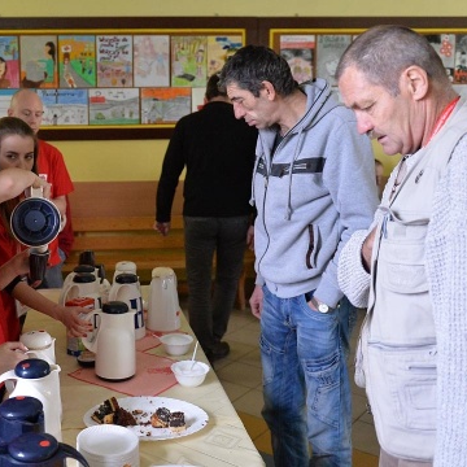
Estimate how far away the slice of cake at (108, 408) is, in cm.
154.2
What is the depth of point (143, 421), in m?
1.556
